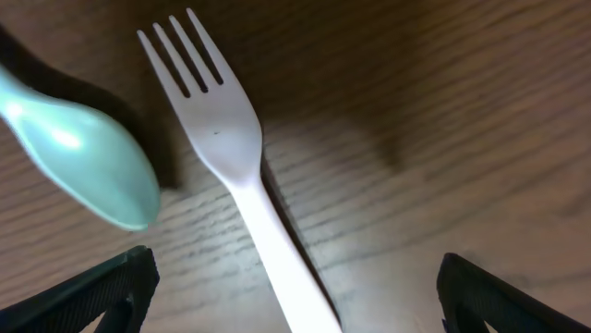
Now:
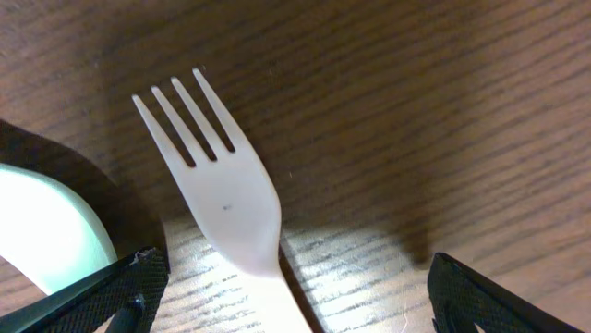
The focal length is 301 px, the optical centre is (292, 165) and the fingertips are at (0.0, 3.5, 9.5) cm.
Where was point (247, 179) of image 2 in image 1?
[234, 108]
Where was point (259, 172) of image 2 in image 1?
[243, 102]
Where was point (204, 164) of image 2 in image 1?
[198, 95]
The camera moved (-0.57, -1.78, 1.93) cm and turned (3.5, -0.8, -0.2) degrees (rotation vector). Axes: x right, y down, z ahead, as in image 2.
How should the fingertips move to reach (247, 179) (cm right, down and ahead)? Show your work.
Same point in image 1: (234, 108)
Lens distortion: small
Without the rotation = (234, 108) rotated by (-3.5, 0.8, 0.2) degrees = (239, 127)
Parallax in y = 127 − 179 = -52 px
Pixels from centre = 127 − 165 = -38 px
Depth = (focal length × move down − pixels from centre × move ahead) / parallax = (301 × (-1.78) − (-38) × 1.93) / (-52) = (-535.78 − (-73.34)) / (-52) = -462.44 / (-52) = 8.9 cm
Right of the camera = (x − centre x) × depth / focal length = (247 − 292) × 8.9 / 301 = -1.3 cm
Down from the camera = (y − centre y) × depth / focal length = (179 − 165) × 8.9 / 301 = 0.4 cm
From the fingertips = (right, down, depth) − fingertips = (-1.3, 0.4, 8.9) − (0.0, 3.5, 9.5) = (-1.3, -3.1, -0.6) cm
Would the fingertips close on that exact spot? no
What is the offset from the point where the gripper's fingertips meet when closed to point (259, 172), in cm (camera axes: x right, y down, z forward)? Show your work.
Same point in image 1: (243, 102)
Lens distortion: small
Without the rotation = (243, 102) rotated by (-3.5, 0.8, 0.2) degrees = (248, 121)
Parallax in y = 121 − 172 = -51 px
Pixels from centre = 121 − 165 = -44 px
Depth = (focal length × move down − pixels from centre × move ahead) / parallax = (301 × (-1.78) − (-44) × 1.93) / (-51) = (-535.78 − (-84.92)) / (-51) = -450.86 / (-51) = 8.8 cm
Right of the camera = (x − centre x) × depth / focal length = (259 − 292) × 8.8 / 301 = -1.0 cm
Down from the camera = (y − centre y) × depth / focal length = (172 − 165) × 8.8 / 301 = 0.2 cm
From the fingertips = (right, down, depth) − fingertips = (-1.0, 0.2, 8.8) − (0.0, 3.5, 9.5) = (-1.0, -3.3, -0.7) cm
Would the fingertips close on that exact spot? no
